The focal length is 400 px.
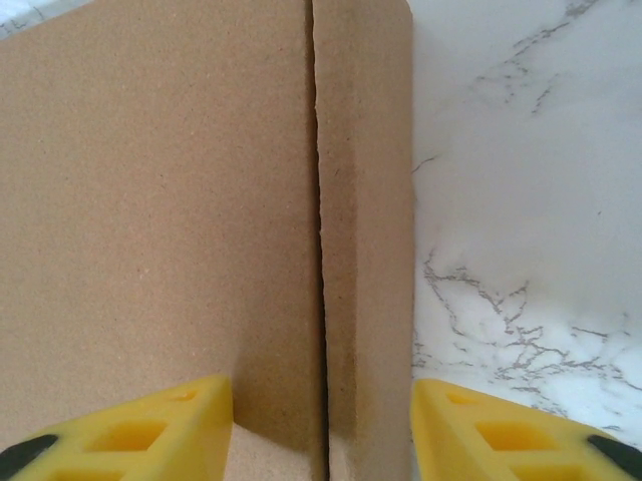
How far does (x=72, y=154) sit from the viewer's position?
0.404 feet

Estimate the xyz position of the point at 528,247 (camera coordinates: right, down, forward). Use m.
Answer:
(0.058, 0.001, 0.110)

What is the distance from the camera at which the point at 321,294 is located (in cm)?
8.9

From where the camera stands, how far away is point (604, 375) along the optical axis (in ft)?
0.35

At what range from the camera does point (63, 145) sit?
0.12 metres

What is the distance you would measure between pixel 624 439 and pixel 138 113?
0.520 feet

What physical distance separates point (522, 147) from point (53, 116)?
14.3cm

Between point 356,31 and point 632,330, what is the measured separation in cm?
10.1

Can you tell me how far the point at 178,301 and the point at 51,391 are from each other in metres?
0.08

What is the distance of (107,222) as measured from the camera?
0.389 feet

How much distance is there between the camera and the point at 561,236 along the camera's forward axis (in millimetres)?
106

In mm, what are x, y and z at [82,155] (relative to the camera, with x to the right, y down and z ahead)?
(-73, -27, 121)

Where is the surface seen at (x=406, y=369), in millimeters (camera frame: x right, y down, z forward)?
(27, 40, 126)

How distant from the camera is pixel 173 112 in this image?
10.1 cm

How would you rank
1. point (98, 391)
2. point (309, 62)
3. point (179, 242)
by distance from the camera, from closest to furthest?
1. point (309, 62)
2. point (179, 242)
3. point (98, 391)

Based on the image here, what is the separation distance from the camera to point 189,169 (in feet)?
0.33

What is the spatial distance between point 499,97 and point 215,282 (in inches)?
3.60

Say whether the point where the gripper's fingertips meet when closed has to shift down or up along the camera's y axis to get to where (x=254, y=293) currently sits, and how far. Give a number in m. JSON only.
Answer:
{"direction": "up", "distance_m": 0.024}

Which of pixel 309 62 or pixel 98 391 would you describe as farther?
pixel 98 391

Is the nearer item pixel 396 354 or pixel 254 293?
pixel 254 293

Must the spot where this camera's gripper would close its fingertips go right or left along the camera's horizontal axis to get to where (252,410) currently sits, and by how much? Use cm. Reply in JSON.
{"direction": "left", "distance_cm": 1.8}

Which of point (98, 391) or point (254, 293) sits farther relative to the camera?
point (98, 391)

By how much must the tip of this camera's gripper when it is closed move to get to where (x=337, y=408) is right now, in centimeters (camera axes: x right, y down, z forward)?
(0.3, 0.2, -0.3)

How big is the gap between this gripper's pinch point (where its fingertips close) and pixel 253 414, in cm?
1.9

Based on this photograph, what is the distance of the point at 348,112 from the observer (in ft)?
0.27

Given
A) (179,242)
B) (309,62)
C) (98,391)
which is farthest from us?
(98,391)
